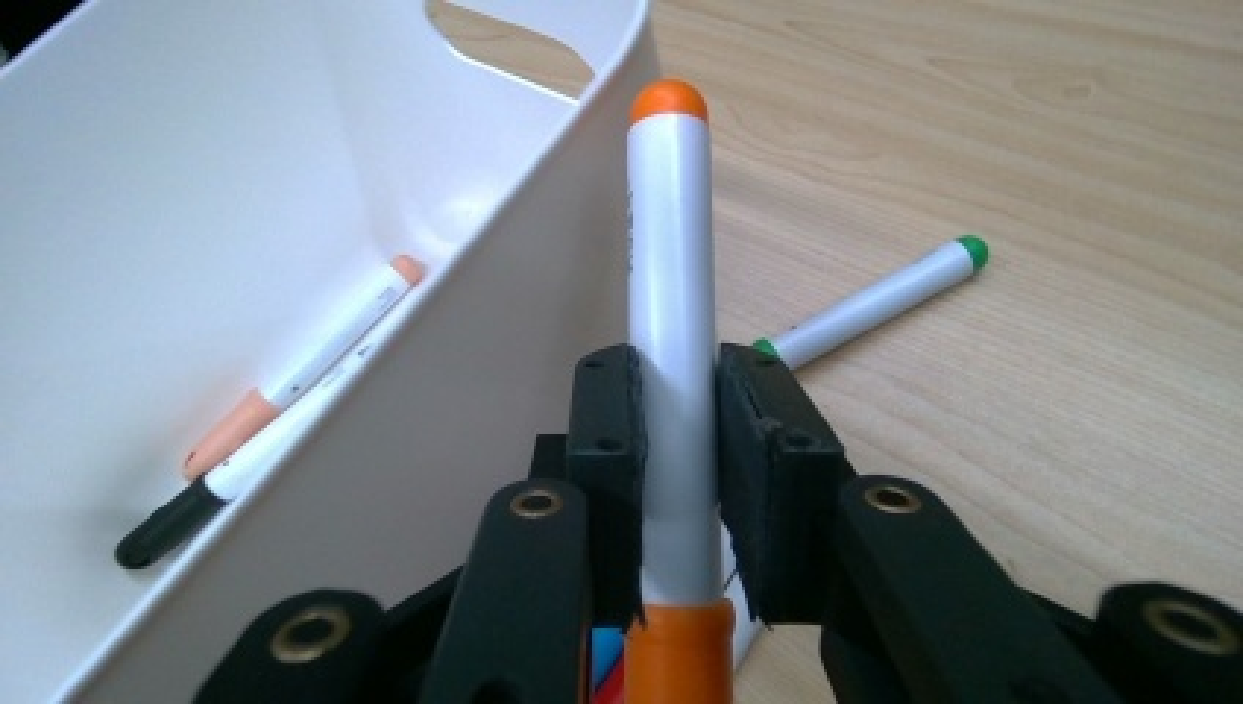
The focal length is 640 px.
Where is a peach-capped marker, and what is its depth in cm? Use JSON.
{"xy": [274, 397], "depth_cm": 27.4}
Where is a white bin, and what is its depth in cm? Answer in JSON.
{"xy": [253, 145], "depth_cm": 24.5}
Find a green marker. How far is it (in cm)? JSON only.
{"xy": [957, 259], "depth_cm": 23.2}
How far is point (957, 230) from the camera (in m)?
0.253
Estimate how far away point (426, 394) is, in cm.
12.2
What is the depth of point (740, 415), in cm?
8.3
